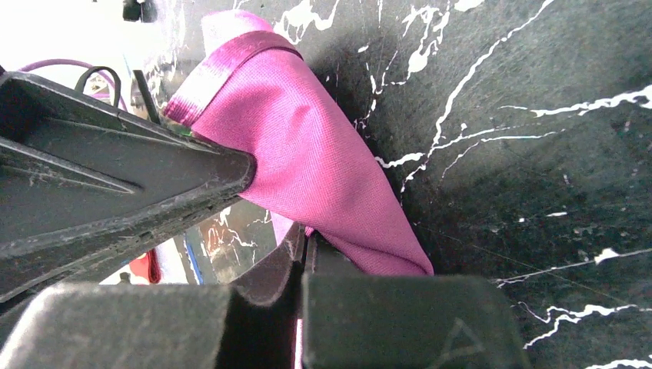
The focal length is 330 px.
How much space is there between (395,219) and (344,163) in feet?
0.078

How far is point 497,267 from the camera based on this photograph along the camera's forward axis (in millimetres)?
95

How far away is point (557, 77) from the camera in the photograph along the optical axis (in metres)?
0.074

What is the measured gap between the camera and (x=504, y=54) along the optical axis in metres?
0.081

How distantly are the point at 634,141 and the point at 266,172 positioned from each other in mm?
92

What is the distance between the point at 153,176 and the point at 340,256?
0.208 ft

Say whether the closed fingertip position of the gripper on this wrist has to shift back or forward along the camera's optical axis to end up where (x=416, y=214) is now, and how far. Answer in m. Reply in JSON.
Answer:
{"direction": "back", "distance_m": 0.036}

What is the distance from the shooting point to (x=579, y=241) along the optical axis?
3.04 inches

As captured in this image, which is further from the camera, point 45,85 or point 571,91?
point 45,85

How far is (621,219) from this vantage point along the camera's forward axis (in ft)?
0.231

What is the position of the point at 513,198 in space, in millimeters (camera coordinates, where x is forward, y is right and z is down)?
(87, 49, 3)

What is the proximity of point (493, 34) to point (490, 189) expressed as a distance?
40 millimetres

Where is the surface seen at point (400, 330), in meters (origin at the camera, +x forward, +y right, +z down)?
(0.030, 0.007, 0.013)

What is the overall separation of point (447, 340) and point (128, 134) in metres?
0.118

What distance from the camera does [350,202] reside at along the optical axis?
0.330 feet

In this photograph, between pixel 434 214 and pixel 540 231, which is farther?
pixel 434 214

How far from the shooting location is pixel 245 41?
0.324ft

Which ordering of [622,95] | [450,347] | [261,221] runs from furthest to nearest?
[261,221] > [622,95] > [450,347]

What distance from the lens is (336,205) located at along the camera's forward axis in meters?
0.100

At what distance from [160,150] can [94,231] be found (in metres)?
0.033

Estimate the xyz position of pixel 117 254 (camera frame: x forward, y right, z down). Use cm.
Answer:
(10.1, -6.4, 2.0)

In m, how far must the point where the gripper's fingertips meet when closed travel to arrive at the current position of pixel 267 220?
0.063

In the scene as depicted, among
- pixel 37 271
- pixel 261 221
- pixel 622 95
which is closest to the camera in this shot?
pixel 622 95

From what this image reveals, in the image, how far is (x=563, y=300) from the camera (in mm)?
83

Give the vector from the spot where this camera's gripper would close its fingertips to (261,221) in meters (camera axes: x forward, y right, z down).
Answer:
(0.063, -0.034, 0.004)

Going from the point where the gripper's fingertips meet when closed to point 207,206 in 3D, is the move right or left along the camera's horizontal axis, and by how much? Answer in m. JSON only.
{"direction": "left", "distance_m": 0.031}

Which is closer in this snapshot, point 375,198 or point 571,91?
point 571,91
